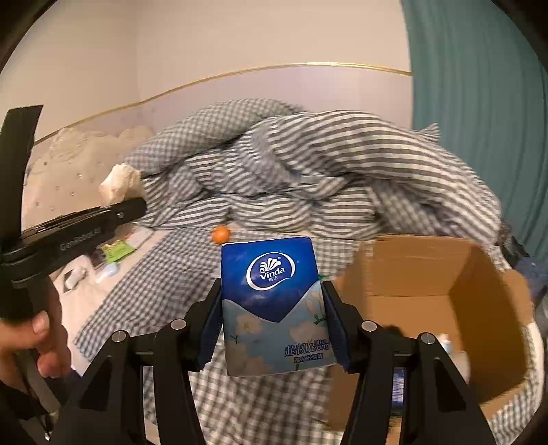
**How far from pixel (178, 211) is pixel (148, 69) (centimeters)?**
approximately 155.3cm

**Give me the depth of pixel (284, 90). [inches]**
approximately 44.3in

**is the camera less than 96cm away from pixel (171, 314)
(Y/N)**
Y

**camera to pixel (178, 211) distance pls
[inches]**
approximately 26.1in

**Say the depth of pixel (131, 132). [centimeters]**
approximately 127.0cm

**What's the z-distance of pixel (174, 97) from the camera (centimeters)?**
approximately 128.0cm

